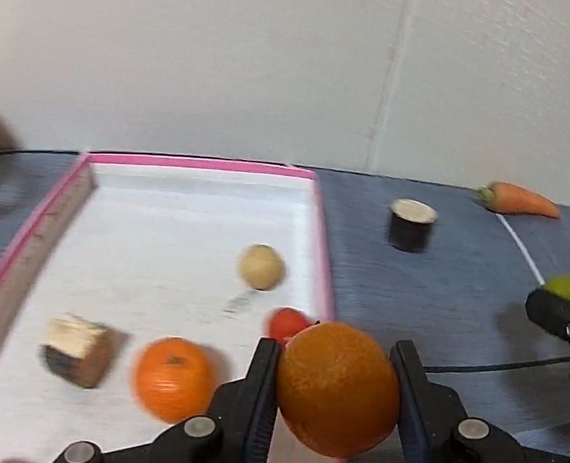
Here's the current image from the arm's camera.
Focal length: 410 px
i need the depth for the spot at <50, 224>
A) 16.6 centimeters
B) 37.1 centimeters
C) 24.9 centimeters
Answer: C
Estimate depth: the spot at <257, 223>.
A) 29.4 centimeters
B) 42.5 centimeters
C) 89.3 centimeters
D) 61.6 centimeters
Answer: A
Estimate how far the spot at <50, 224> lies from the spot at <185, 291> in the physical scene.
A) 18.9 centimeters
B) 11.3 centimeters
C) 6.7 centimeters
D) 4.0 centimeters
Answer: B
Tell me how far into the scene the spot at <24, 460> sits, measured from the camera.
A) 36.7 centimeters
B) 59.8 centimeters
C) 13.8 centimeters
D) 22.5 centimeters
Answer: C
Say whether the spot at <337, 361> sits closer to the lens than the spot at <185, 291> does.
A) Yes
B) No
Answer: A
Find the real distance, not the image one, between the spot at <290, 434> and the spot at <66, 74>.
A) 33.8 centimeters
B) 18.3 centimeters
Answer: A
